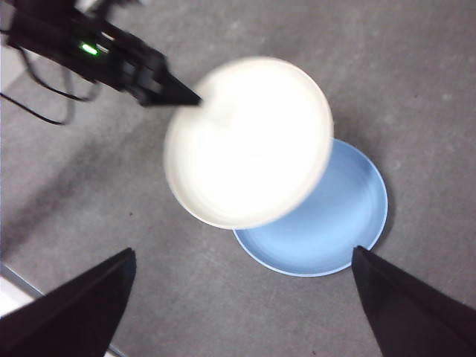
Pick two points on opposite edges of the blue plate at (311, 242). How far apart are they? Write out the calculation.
Real size ≈ 18.6 cm
Opposite edges: (271, 268), (377, 170)
Size in the image = √((377 − 271)² + (268 − 170)²) = 144 px
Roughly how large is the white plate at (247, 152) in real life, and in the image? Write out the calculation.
Real size ≈ 19.7 cm
Opposite edges: (193, 214), (305, 74)
Size in the image = √((305 − 193)² + (214 − 74)²) = 179 px
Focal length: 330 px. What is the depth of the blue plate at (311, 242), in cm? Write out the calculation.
Depth = focal length × real size / size in the image = 330 × 18.6 / 144 = 42.6 cm
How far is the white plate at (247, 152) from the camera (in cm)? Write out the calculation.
Depth = focal length × real size / size in the image = 330 × 19.7 / 179 = 36.3 cm
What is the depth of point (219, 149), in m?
0.40
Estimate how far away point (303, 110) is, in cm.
36.9
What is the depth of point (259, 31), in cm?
66.2
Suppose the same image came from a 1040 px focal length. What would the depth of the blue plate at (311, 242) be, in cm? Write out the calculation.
Depth = focal length × real size / size in the image = 1040 × 18.6 / 144 = 134.3 cm
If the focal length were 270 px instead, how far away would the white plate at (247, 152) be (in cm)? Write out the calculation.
Depth = focal length × real size / size in the image = 270 × 19.7 / 179 = 29.7 cm
